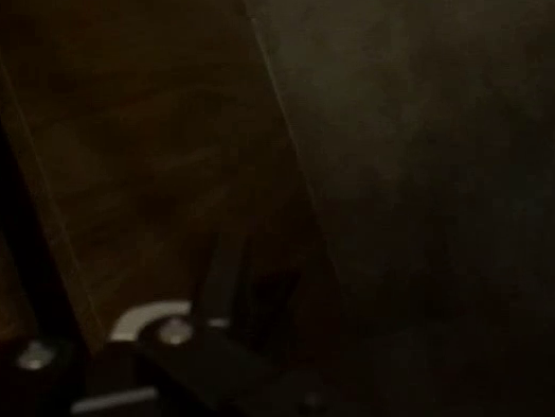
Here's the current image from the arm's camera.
- How far does the camera sit from pixel (368, 301)?
(a) 2258 millimeters
(b) 226 millimeters
(c) 1049 millimeters
(d) 487 millimeters
- c
- If you stretched a string from pixel (234, 216) straight to pixel (368, 301), how long would it be?
(a) 472 millimeters
(b) 155 millimeters
(c) 270 millimeters
- a
- I'm trying to figure out how much farther back pixel (2, 98) is than pixel (200, 324). Any idea?
(a) 51 millimeters
(b) 107 millimeters
(c) 223 millimeters
(d) 466 millimeters
- c
- Camera distance of pixel (507, 396)?
(a) 505 millimeters
(b) 1046 millimeters
- b
